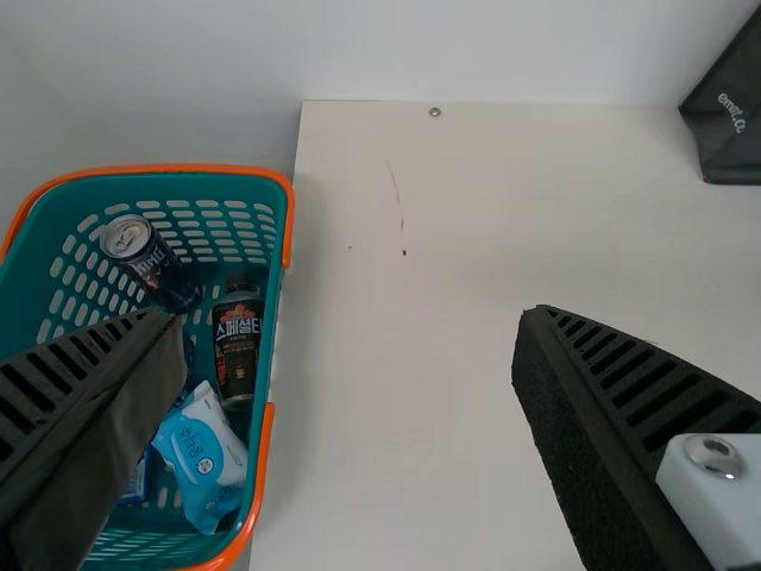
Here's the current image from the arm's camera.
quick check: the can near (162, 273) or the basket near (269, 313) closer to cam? basket
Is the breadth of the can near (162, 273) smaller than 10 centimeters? Yes.
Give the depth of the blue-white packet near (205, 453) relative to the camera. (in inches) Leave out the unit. 19.0
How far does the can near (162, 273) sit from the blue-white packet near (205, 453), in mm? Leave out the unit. 205
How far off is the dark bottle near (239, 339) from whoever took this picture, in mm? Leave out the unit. 526
